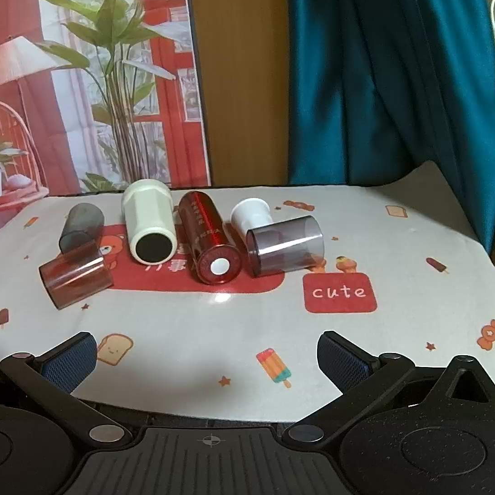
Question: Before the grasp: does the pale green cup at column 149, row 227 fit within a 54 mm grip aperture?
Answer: No.

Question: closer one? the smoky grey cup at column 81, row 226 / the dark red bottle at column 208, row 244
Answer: The dark red bottle.

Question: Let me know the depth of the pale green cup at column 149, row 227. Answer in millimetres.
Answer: 445 mm.

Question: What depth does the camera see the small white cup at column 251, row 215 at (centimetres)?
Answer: 46.4 cm.

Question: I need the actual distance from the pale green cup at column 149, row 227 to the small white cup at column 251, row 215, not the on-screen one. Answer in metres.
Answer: 0.139 m.

